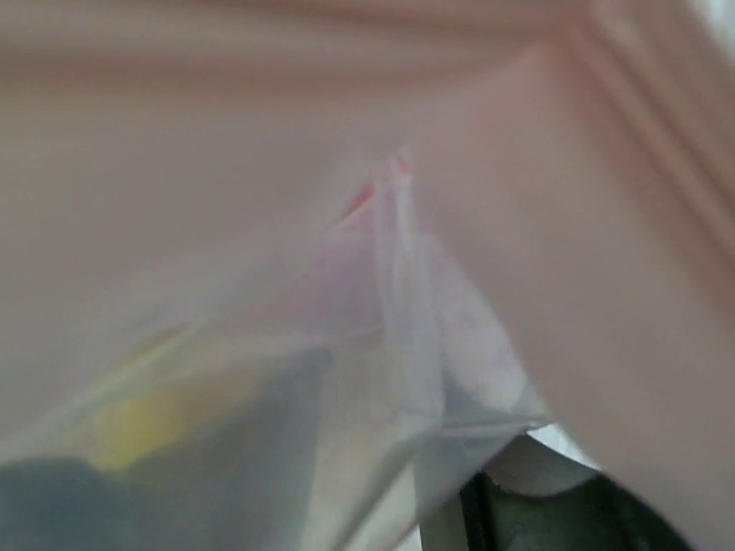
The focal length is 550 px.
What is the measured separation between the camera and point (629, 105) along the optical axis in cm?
19.1

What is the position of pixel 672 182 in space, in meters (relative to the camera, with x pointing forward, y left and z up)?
(0.184, -0.104, 0.032)

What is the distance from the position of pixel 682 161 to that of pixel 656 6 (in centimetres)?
5.5

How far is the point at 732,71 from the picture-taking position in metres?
0.18

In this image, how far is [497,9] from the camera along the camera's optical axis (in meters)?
0.20

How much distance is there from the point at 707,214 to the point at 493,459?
0.15m

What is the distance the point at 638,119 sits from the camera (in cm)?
19.0

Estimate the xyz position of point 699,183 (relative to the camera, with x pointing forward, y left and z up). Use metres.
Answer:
(0.182, -0.112, 0.031)

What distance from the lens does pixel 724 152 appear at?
0.18 meters

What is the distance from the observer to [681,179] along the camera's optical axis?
18.3cm

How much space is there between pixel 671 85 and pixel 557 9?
4.9 cm

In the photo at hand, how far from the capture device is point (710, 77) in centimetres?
18.2

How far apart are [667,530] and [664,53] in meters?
0.20

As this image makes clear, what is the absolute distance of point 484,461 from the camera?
75 millimetres

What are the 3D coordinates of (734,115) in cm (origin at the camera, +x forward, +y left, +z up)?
(18.0, -12.3, 5.4)

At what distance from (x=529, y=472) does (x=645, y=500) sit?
0.04 m

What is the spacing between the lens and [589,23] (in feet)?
0.64
